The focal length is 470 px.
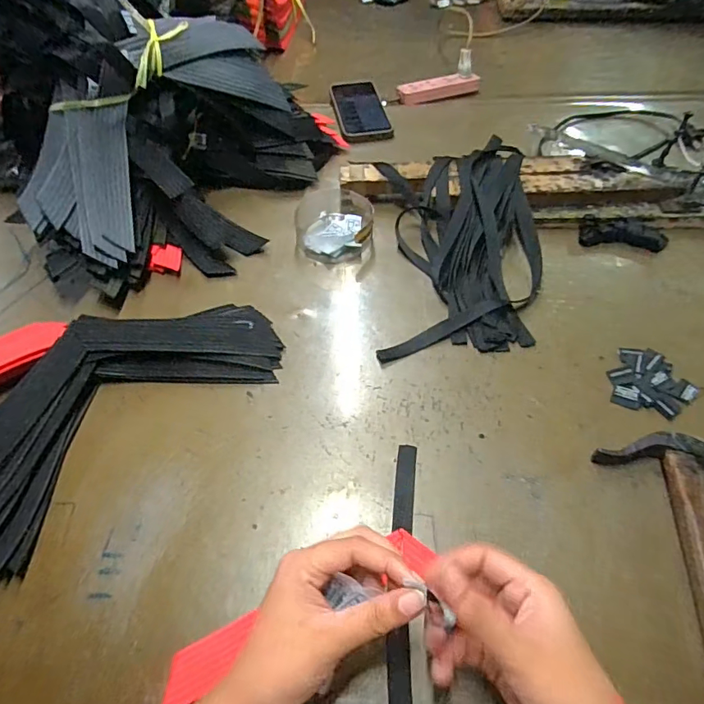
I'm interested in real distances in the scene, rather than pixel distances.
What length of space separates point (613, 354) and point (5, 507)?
1.936 feet

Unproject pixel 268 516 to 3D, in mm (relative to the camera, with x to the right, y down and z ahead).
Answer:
(-71, 141, 400)

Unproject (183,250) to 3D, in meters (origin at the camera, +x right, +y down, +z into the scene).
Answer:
(-0.211, -0.127, 0.584)

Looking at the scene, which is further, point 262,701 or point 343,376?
point 343,376

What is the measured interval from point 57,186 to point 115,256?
9.4 centimetres

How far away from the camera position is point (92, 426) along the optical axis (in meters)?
0.45

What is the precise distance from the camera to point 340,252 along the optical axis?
0.58 metres

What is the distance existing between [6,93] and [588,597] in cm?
80.3

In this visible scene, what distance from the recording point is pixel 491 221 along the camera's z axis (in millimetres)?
559

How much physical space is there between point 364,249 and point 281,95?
24.9cm

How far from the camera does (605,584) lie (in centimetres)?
36.4

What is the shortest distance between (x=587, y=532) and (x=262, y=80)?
639 millimetres

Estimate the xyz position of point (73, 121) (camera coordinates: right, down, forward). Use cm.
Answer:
(-29.9, -24.8, 50.2)

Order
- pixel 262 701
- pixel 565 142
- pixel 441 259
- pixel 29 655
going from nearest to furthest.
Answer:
1. pixel 262 701
2. pixel 29 655
3. pixel 441 259
4. pixel 565 142

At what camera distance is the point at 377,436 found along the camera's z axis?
439mm

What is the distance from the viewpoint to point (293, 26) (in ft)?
3.30

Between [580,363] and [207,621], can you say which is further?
[580,363]

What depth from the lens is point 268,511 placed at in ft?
1.32

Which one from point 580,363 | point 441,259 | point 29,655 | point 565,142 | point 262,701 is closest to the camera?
point 262,701

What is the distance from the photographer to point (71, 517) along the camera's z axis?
401mm

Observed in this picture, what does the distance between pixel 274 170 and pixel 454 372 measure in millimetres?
389

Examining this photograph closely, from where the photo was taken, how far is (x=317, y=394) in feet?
1.54

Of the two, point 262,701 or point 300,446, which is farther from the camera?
point 300,446
